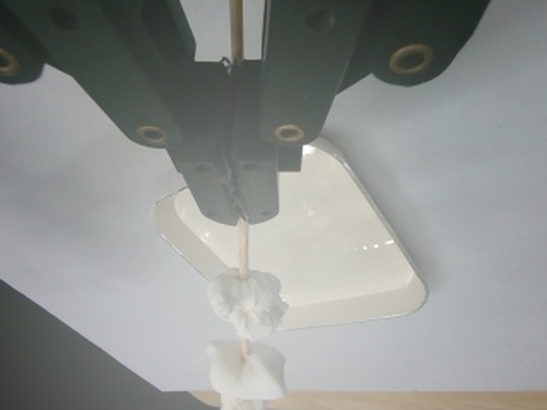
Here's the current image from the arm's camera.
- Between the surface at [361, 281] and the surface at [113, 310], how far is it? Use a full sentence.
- From the surface at [113, 310] to the surface at [361, 281] it is 299 mm.
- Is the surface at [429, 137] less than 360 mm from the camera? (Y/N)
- Y
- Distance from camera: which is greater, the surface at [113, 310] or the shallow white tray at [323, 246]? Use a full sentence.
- From the camera's viewpoint, the farther of the surface at [113, 310] and the shallow white tray at [323, 246] is the surface at [113, 310].
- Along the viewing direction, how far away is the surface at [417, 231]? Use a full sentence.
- Looking through the camera, the surface at [417, 231] is about 221 mm away.
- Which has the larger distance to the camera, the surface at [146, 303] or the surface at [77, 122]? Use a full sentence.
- Of the surface at [146, 303] and the surface at [77, 122], the more remote from the camera is the surface at [146, 303].
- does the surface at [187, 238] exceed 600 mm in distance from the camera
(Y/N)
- N
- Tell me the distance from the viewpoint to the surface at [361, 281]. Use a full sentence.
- Measured from the camera, the surface at [361, 281] is 263 mm away.
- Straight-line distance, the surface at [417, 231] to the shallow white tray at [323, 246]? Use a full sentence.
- The distance separating the surface at [417, 231] and the shallow white tray at [323, 246] is roughly 62 mm.
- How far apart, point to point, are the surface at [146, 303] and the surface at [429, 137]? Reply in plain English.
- Straight-line distance, the surface at [146, 303] to the surface at [429, 137]: 325 mm.
